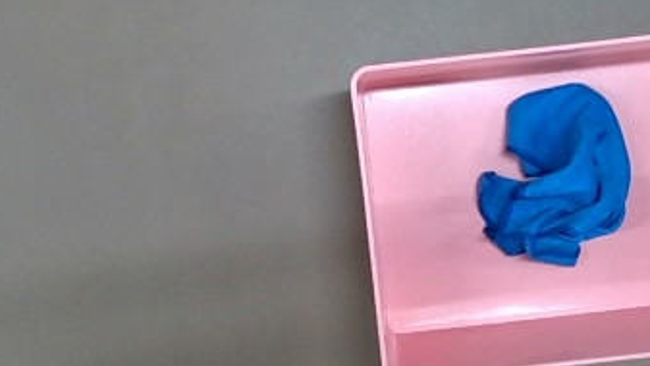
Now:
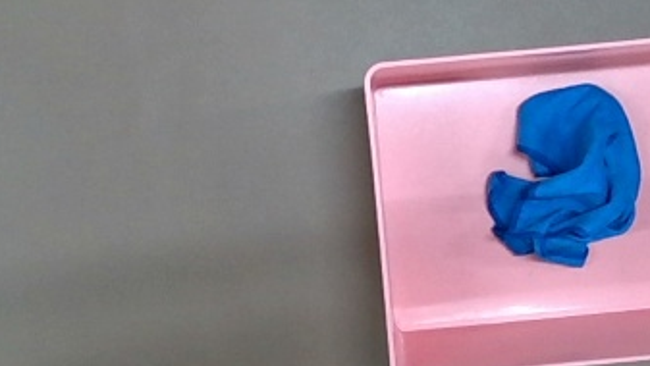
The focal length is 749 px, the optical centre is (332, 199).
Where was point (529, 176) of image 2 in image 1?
[519, 176]
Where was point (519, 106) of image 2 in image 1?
[508, 107]
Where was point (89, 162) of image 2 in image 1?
[81, 170]
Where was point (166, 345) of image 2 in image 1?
[161, 351]
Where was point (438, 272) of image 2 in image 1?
[431, 274]
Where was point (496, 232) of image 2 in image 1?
[487, 232]
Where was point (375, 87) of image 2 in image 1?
[362, 90]
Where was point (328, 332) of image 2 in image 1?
[322, 335]
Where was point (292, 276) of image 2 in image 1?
[284, 280]
